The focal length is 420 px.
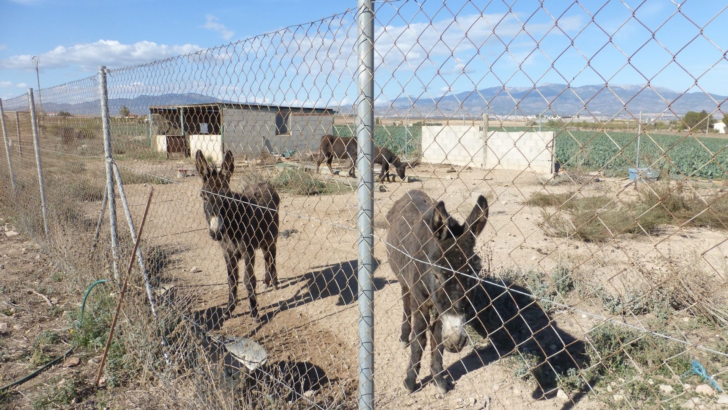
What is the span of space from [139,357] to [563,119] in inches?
151

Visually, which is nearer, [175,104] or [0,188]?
[175,104]

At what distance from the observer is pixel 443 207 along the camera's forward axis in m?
2.82

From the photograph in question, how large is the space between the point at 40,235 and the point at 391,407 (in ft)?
23.0

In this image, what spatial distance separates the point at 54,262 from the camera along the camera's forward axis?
20.1 ft

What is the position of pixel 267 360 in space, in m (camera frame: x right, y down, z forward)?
(-0.83, 1.34, 3.64)

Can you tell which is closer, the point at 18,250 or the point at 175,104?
the point at 175,104

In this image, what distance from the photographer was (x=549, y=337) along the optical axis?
14.1 ft

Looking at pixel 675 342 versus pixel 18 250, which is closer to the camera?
pixel 675 342

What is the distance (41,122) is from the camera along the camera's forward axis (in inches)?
339

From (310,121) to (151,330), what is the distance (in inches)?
706

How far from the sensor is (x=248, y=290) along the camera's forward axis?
493 centimetres

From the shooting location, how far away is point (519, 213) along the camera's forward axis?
10.4 metres

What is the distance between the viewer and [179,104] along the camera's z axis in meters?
4.62

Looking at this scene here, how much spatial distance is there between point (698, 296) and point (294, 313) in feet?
14.0

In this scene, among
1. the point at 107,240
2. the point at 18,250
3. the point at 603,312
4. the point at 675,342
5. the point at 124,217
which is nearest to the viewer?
the point at 675,342

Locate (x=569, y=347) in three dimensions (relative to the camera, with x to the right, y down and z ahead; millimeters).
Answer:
(1981, 1371, 4062)

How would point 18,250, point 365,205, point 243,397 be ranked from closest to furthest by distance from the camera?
point 365,205 → point 243,397 → point 18,250

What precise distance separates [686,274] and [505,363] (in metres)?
2.35

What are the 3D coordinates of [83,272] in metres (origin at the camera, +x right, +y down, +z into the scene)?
(-3.43, 0.83, 5.17)

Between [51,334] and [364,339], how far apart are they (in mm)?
3891

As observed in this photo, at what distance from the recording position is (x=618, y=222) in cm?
723

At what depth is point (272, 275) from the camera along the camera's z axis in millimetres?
5891
